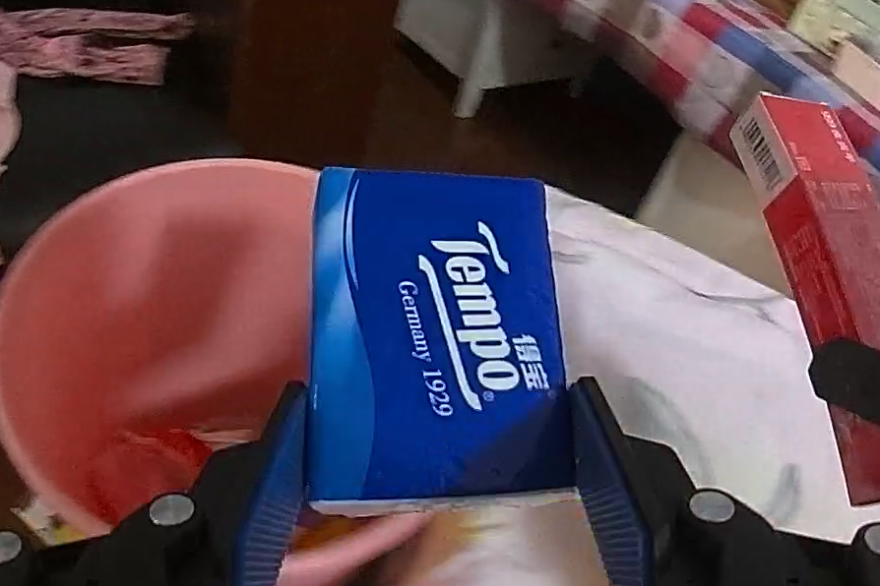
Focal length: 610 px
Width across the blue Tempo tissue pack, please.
2.0 inches
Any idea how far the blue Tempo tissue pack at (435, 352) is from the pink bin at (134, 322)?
10.8 inches
